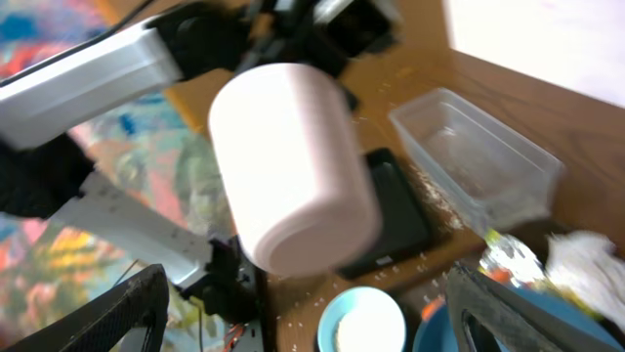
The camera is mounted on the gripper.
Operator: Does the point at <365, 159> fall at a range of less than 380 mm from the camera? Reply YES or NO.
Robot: NO
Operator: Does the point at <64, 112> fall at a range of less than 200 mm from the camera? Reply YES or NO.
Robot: NO
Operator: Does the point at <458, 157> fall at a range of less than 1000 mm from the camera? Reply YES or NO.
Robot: YES
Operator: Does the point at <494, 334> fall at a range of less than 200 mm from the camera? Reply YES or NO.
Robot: YES
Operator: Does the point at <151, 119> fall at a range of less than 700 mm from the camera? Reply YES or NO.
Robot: NO
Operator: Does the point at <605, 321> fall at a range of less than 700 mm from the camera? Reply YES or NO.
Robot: YES
